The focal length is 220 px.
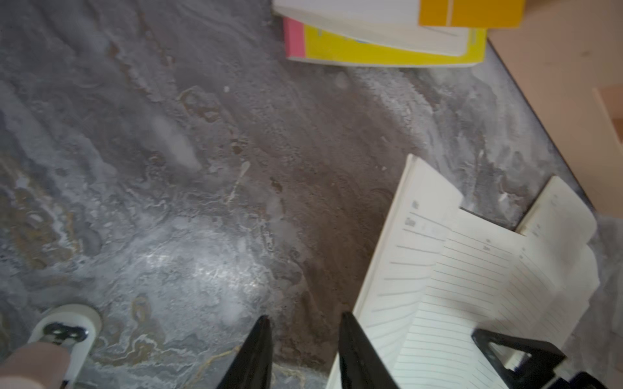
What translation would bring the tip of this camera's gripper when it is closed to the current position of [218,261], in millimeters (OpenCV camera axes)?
(-58, -11, 51)

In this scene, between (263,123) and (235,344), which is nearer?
(263,123)

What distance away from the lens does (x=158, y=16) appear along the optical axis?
0.11 metres

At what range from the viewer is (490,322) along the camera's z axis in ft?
0.86

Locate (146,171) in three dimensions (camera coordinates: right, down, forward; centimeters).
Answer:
(-9.0, -1.4, 12.3)

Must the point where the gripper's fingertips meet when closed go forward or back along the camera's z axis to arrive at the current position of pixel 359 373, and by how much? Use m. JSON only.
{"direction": "back", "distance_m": 0.029}

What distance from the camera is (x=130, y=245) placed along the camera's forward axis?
12.8 cm

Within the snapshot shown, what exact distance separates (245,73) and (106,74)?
0.222ft

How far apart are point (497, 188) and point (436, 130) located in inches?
4.21

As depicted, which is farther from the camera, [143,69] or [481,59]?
[481,59]

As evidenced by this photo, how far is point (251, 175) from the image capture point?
14.2cm

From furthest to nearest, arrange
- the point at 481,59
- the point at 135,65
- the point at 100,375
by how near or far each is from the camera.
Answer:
the point at 481,59 > the point at 100,375 > the point at 135,65

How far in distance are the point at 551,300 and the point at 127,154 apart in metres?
0.50

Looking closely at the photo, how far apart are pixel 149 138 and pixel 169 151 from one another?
1.1cm

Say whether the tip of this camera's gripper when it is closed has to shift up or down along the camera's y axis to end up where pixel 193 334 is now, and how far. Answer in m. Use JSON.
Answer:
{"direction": "down", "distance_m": 0.037}

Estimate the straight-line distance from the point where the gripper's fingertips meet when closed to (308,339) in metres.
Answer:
0.11

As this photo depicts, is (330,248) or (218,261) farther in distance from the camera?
(330,248)

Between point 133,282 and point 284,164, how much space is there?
4.49 inches

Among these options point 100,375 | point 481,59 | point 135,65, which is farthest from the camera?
point 481,59

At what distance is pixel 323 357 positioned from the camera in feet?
0.63

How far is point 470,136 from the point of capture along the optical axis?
0.20 m

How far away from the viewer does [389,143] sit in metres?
0.17

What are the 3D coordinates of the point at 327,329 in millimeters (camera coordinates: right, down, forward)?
(18, 106, 188)

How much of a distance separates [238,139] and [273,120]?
0.99 inches

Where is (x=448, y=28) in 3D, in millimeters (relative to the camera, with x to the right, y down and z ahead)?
(88, -99, 134)

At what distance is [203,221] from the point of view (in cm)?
13.8

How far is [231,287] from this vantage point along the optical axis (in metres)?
0.15
